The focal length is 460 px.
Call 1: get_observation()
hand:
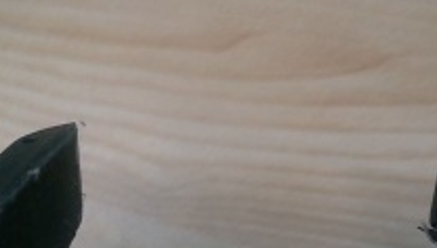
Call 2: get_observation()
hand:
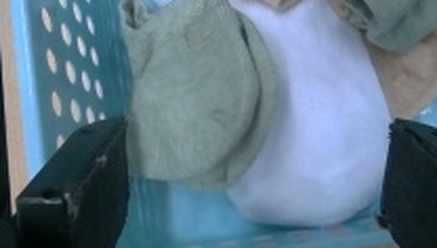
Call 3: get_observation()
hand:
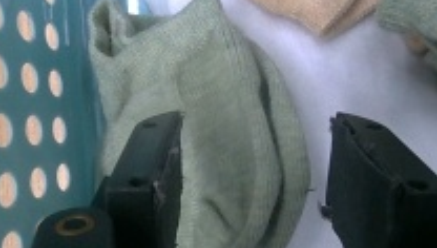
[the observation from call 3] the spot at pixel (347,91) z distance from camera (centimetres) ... 14
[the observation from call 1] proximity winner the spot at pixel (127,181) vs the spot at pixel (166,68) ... spot at pixel (127,181)
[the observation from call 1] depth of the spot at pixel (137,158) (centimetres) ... 14
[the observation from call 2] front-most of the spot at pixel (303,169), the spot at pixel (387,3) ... spot at pixel (387,3)
